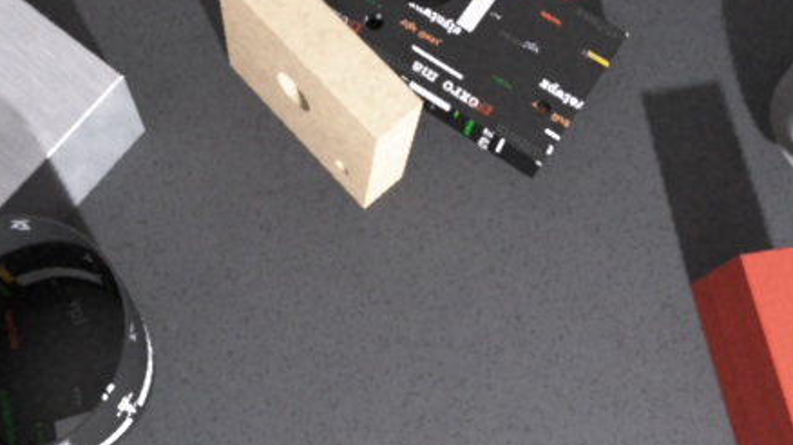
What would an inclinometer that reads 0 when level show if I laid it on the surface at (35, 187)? 90 deg
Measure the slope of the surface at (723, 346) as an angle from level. 90 deg
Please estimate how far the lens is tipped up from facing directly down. 16 deg
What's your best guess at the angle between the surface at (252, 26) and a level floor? 90 deg
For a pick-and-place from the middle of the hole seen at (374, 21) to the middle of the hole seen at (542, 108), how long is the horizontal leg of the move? 4 inches
